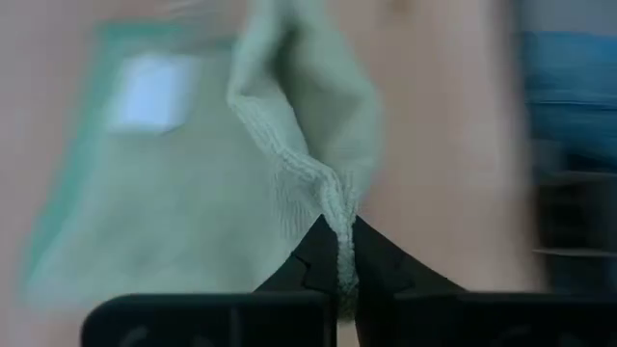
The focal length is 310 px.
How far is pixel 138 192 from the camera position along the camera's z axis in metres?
0.186

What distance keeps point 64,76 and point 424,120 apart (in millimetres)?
247

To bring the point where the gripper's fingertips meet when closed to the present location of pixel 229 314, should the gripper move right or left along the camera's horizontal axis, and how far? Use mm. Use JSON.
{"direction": "left", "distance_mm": 19}

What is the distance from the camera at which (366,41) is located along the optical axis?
23.3 cm

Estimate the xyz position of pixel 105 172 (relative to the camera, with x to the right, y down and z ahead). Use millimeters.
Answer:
(-125, -2, 188)

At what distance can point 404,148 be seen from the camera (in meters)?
0.212

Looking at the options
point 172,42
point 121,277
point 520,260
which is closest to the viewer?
point 121,277

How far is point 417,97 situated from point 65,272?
245 mm

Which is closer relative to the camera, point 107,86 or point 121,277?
point 121,277

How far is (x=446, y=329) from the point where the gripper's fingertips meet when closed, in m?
0.070

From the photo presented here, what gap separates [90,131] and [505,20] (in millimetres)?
318

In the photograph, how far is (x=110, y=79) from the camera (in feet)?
0.684

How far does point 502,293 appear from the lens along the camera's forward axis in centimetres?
3.6

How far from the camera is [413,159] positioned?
21.0 cm

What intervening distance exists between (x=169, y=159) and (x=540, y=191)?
245 mm

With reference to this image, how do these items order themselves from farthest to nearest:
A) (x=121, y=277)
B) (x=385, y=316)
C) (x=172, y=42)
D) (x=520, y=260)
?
(x=172, y=42), (x=520, y=260), (x=121, y=277), (x=385, y=316)

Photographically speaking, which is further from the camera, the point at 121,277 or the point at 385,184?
the point at 385,184

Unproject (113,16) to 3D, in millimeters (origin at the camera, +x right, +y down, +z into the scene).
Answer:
(-142, -114, 221)

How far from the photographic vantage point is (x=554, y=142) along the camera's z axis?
221 millimetres

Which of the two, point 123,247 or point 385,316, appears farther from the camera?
point 123,247

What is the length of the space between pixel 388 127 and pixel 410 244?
7.9 centimetres

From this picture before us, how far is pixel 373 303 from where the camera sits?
6.9 centimetres

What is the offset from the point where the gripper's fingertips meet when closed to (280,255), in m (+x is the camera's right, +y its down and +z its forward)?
(-0.028, 0.027, 0.072)

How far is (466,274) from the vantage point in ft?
0.632

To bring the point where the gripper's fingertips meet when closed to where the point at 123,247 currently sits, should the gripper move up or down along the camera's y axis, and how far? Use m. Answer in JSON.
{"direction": "down", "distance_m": 0.022}

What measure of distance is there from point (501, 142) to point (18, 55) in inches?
13.26

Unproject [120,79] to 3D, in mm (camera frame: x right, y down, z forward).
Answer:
(-128, -65, 209)
